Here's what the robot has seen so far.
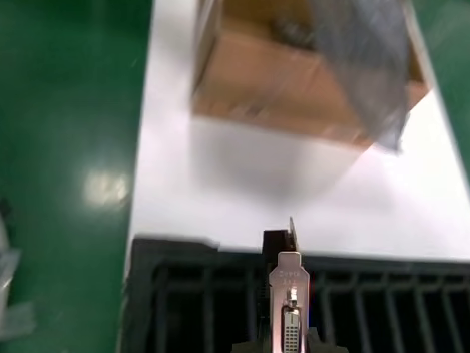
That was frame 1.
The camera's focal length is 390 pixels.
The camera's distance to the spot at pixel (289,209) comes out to 569 millimetres.
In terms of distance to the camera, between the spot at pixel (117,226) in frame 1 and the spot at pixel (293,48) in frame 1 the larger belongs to the spot at pixel (117,226) in frame 1.
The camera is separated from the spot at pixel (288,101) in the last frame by 557 millimetres.
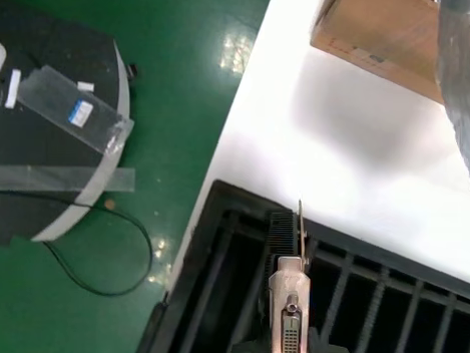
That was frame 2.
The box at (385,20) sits 421 millimetres from the camera.
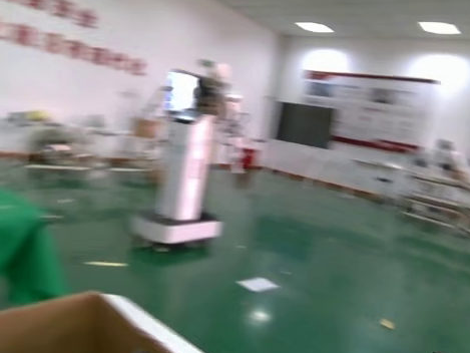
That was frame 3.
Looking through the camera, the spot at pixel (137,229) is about 3229 millimetres away.
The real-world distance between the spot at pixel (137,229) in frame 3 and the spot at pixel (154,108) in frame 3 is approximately 3602 millimetres.
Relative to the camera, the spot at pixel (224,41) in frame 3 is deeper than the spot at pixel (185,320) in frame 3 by 4828 millimetres.
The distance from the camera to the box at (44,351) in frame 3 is 549 millimetres.
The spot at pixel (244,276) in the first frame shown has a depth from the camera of 376 millimetres.
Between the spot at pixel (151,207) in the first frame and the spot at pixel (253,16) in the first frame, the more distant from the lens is the spot at pixel (253,16) in the first frame.
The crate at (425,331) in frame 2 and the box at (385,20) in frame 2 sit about 336 millimetres from each other.
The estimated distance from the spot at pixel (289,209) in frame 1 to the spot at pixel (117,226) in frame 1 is 744 millimetres.
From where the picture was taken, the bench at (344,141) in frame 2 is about 519 millimetres away.
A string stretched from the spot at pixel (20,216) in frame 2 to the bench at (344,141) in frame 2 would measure 729 millimetres.
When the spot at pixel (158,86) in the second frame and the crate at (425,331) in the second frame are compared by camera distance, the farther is the spot at pixel (158,86) in the second frame.
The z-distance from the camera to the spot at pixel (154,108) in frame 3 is 6462 millimetres.
